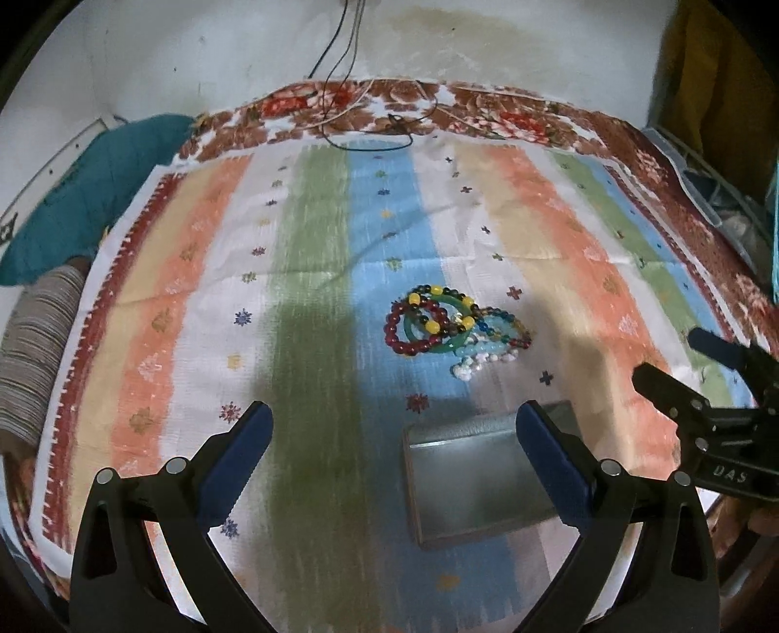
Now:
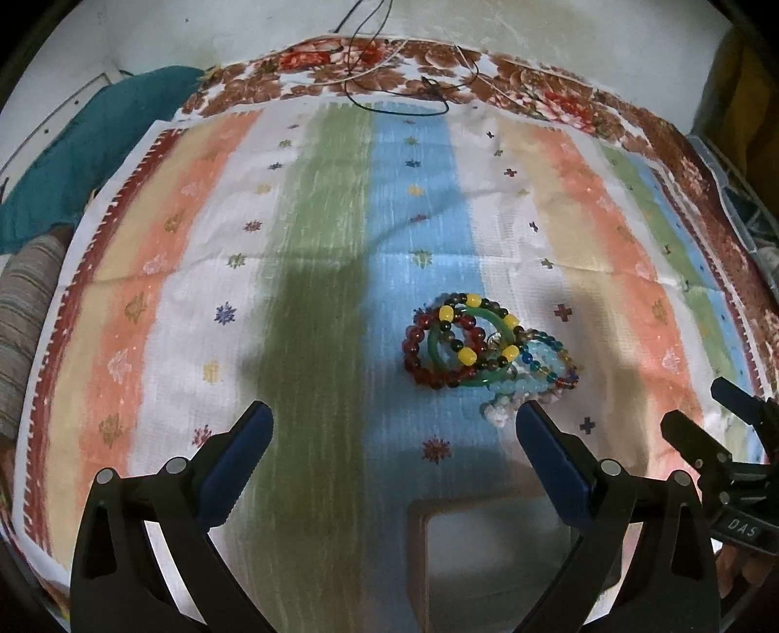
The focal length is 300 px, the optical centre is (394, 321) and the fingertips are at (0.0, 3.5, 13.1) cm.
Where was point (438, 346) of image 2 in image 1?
[412, 326]
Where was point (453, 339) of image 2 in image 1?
[420, 315]
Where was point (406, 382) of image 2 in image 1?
[388, 354]
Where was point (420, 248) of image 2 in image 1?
[391, 256]
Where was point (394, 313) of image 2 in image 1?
[375, 306]
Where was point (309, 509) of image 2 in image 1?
[319, 455]
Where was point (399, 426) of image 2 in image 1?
[386, 387]
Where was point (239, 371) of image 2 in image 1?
[257, 358]
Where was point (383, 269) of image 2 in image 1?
[364, 275]
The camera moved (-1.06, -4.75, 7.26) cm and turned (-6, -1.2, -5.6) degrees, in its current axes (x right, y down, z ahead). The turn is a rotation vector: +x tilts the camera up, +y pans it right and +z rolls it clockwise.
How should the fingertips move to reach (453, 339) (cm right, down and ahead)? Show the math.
In image 1: (420, 315)
Lens distortion: small
With the camera's turn undone = (420, 315) rotated by (6, 1.2, 5.6) degrees = (429, 286)
Shift in y = 286 - 339 = -53 px
Pixels from centre = 286 - 321 = -35 px
Depth = (focal length * move down - pixels from centre * move ahead) / shift = (300 * (-4.75) - (-35) * 7.26) / (-53) = (-1425 - (-254.1)) / (-53) = -1170.9 / (-53) = 22.1 cm
Right of the camera = (x - centre x) * depth / focal length = (453 - 394) * 22.1 / 300 = 4.3 cm
Down from the camera = (y - centre y) * depth / focal length = (339 - 321) * 22.1 / 300 = 1.3 cm
From the fingertips = (right, down, depth) - fingertips = (4.3, 1.3, 22.1) - (0.0, 3.5, 13.1) = (4.3, -2.2, 9.0) cm
Between the fingers? no
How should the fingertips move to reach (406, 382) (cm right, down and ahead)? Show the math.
In image 1: (388, 354)
Lens distortion: small
With the camera's turn undone = (388, 354) rotated by (6, 1.2, 5.6) degrees = (393, 322)
Shift in y = 322 - 382 = -60 px
Pixels from centre = 322 - 321 = 1 px
Depth = (focal length * move down - pixels from centre * move ahead) / shift = (300 * (-4.75) - 1 * 7.26) / (-60) = (-1425 - 7.26) / (-60) = -1432.26 / (-60) = 23.9 cm
Right of the camera ≈ 0.9 cm
Down from the camera ≈ 5.0 cm
From the fingertips = (right, down, depth) - fingertips = (0.9, 5.0, 23.9) - (0.0, 3.5, 13.1) = (0.9, 1.5, 10.8) cm
Between the fingers? no
